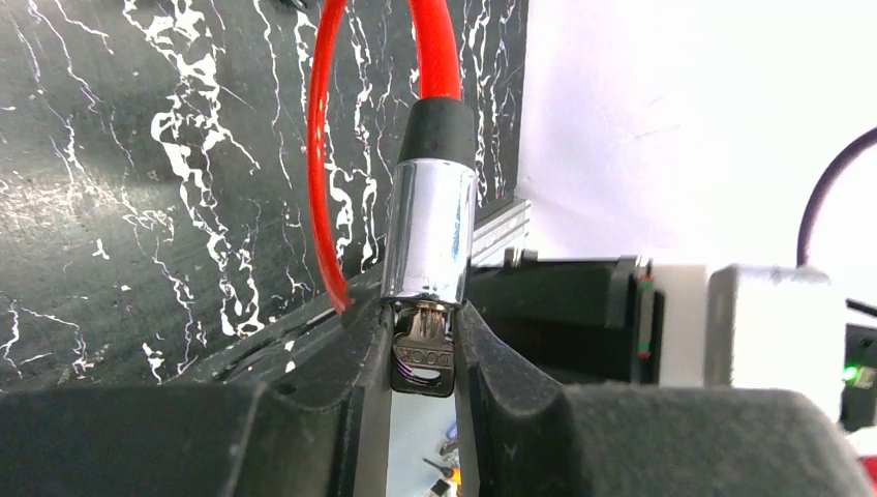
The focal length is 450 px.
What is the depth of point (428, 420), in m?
0.78
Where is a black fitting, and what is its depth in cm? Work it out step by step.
Pixel: (440, 134)
Edge pixels: (406, 127), (474, 134)
Size in pixels = √((474 - 406)² + (134 - 127)²) = 68 px
Physical size ≈ 2.0 cm
Distance = focal length × physical size / size in pixels = 450 × 2.0 / 68 = 13.2 cm
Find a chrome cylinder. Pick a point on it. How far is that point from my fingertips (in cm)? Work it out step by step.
Where the fingertips would meet: at (423, 306), depth ≈ 14.9 cm
Chrome cylinder: at (430, 228), depth ≈ 12.0 cm
Forward = object depth - fingertip depth = 12.0 - 14.9 = -2.9 cm
Right of the fingertips ≈ 0.2 cm
Down from the fingertips ≈ -2.4 cm
Straight-line distance = √(forward² + right² + down²) = √((-2.9)² + 0.2² + (-2.4)²) = 3.8 cm
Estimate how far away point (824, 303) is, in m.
0.12
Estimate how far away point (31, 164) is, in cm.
27.2
